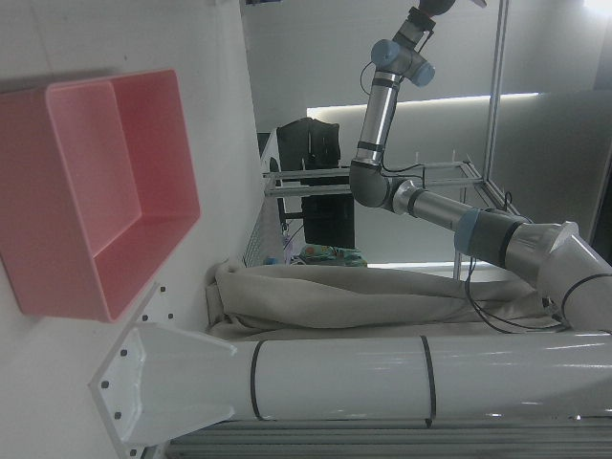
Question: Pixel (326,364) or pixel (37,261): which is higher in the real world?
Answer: Pixel (326,364).

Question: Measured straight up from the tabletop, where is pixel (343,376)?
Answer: 32.9 centimeters.

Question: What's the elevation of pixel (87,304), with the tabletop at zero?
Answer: 8.0 centimeters.

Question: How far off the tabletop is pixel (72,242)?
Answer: 8.6 centimeters.

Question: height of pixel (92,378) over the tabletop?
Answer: 0.0 centimeters.

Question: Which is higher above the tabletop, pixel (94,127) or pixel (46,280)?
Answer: Pixel (46,280).

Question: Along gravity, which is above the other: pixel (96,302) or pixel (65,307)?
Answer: Pixel (96,302).

